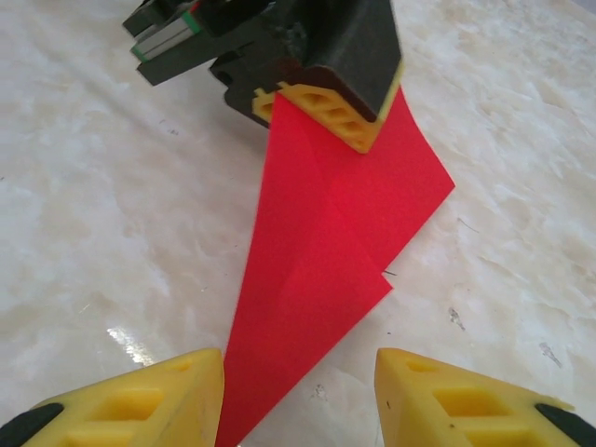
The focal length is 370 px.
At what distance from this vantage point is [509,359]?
183 millimetres

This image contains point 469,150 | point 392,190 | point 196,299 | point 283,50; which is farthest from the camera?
point 469,150

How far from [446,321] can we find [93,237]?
173mm

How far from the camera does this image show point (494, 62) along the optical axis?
339mm

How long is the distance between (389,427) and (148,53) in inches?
5.32

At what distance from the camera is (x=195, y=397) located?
0.07 meters

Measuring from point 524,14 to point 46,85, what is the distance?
48.7 cm

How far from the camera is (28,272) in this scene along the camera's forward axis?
0.479 feet

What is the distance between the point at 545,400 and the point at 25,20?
0.977 ft

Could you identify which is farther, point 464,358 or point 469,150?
point 469,150

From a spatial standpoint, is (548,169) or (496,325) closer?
(496,325)

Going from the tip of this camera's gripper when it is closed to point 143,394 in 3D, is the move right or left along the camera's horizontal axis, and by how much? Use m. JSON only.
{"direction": "left", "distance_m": 0.030}

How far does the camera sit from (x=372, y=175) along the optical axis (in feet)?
0.55

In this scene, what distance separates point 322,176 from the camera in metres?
0.14

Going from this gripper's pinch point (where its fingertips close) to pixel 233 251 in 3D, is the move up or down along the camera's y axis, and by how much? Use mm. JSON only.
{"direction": "up", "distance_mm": 24}

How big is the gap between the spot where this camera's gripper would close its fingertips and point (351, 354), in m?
0.08

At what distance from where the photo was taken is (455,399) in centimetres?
7.0

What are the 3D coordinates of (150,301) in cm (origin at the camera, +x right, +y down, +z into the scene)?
(-6.2, 3.1, 15.3)

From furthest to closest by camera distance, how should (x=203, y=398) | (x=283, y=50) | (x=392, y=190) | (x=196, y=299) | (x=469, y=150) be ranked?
(x=469, y=150), (x=392, y=190), (x=196, y=299), (x=283, y=50), (x=203, y=398)

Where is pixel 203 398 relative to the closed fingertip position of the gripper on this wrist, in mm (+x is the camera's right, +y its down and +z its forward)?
(-21, 1, -16)

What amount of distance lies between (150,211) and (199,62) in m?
0.08

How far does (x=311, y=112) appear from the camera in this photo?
0.433 ft

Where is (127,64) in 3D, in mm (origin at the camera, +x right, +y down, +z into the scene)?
(-103, -98, 218)

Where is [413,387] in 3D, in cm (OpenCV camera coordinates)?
(2.2, 3.0, 6.9)

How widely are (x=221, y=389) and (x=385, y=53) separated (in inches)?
4.68

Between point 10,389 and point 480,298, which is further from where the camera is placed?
point 480,298

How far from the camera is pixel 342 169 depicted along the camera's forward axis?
0.15 metres
